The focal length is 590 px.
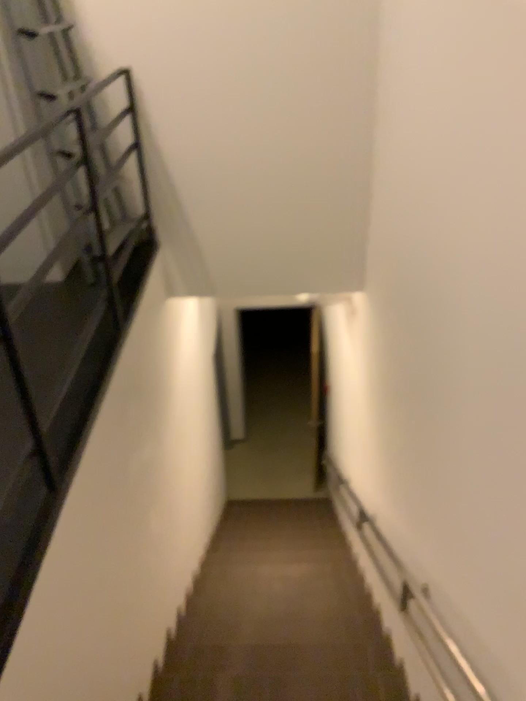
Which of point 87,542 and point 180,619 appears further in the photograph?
point 180,619

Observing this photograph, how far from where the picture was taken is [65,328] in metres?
2.52

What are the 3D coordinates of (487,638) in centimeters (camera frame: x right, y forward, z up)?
(57, 150, -75)

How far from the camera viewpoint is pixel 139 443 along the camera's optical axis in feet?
9.48

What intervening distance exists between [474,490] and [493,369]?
1.22ft

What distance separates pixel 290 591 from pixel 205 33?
329cm

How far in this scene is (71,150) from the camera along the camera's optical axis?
244 cm

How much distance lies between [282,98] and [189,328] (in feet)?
7.04

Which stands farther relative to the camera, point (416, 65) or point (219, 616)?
point (219, 616)

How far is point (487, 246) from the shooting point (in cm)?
141

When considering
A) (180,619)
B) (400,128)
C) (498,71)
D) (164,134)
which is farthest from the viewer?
(180,619)

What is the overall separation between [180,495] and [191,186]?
1.98 meters

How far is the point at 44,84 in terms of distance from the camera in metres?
2.85

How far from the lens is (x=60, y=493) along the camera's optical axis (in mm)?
1807

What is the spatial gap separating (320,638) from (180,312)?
90.8 inches

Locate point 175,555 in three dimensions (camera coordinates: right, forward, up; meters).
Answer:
(-0.52, 3.54, -1.27)

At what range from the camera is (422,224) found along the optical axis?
202 cm

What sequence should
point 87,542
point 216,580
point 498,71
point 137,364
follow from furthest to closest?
1. point 216,580
2. point 137,364
3. point 87,542
4. point 498,71

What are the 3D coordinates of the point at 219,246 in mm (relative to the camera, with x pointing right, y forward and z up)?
(-246, 3428, 557)

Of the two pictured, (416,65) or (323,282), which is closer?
(416,65)

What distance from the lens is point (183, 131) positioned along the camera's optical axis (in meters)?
3.08

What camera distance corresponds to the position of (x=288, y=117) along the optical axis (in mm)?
3053

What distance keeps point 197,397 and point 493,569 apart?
11.9 ft
